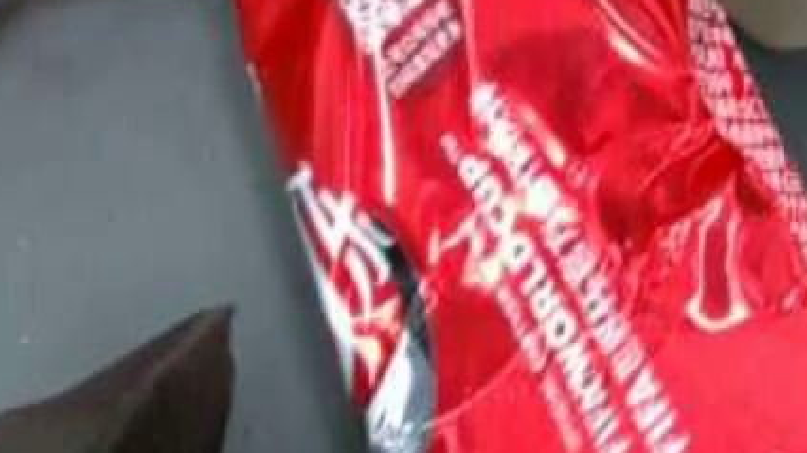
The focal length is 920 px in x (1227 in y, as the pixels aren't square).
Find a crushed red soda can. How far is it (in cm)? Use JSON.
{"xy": [590, 309], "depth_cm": 11.1}
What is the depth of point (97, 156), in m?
0.17
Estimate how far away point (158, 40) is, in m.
0.18
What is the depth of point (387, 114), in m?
0.13
